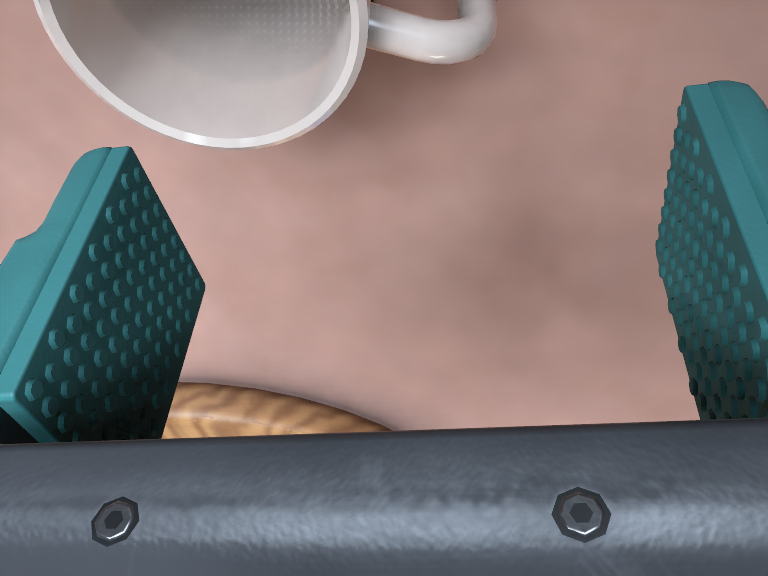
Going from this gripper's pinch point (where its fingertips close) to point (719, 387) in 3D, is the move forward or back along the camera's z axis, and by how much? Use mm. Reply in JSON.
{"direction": "back", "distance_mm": 32}

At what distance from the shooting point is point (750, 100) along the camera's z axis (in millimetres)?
103

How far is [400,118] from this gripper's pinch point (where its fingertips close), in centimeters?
16.3

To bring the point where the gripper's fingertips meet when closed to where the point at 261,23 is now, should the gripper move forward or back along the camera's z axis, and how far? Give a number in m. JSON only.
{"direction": "forward", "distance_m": 0.104}

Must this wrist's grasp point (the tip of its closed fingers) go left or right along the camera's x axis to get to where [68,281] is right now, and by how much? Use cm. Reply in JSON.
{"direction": "left", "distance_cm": 5.0}

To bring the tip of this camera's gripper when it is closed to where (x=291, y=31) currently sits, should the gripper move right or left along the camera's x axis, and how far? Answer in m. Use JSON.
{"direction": "left", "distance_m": 0.034}

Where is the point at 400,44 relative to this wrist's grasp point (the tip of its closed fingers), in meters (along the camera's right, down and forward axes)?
(0.000, -0.046, 0.051)

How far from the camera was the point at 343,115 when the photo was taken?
11.22 inches

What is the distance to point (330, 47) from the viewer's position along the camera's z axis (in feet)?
0.665

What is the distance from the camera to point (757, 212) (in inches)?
3.51

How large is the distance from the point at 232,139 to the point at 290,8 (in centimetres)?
6.8

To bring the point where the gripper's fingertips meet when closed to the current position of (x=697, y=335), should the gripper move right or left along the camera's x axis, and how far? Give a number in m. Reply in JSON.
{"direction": "right", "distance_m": 0.045}

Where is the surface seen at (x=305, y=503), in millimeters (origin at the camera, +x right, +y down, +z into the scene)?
(-7, 20, 66)

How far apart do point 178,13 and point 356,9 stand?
0.083 metres

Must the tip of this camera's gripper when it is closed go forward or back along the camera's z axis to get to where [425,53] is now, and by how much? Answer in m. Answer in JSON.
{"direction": "forward", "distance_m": 0.052}

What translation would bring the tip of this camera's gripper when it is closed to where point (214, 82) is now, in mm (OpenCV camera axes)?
(-55, -45, 81)

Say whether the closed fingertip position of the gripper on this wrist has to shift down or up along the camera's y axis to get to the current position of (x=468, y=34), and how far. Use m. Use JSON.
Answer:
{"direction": "up", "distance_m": 0.050}

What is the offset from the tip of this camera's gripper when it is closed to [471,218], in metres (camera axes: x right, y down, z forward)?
(0.036, -0.016, 0.193)

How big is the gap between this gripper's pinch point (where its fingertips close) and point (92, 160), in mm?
55

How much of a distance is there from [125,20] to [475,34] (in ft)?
0.324
